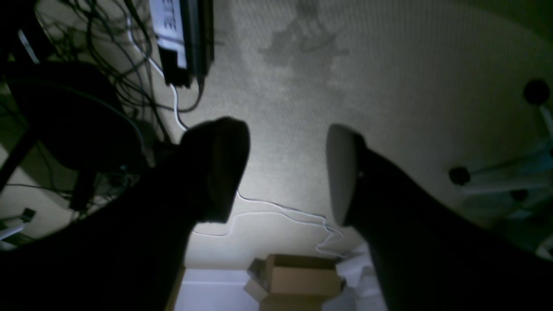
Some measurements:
Could you estimate how far pixel <351, 13> is from the camera?
Answer: Measured from the camera, pixel <351, 13> is 194 mm away.
Answer this for the image: pixel <490, 141> closer to the camera than pixel <470, 80>?
Answer: Nope.
Let me check the distance from pixel <213, 103> to pixel <346, 29>.
Answer: The distance from pixel <213, 103> to pixel <346, 29> is 146 mm.
How far does pixel <490, 141> sit from pixel <500, 64>?
Answer: In the real scene, pixel <500, 64> and pixel <490, 141> are separated by 111 mm, point to point.
Which is closer to where the photo was taken from, pixel <192, 109> or pixel <346, 29>?
Answer: In this photo, of pixel <192, 109> and pixel <346, 29>, the one closer to the camera is pixel <346, 29>.
i need the depth for pixel <213, 103>
Answer: Pixel <213, 103> lies at roughly 252 mm from the camera.
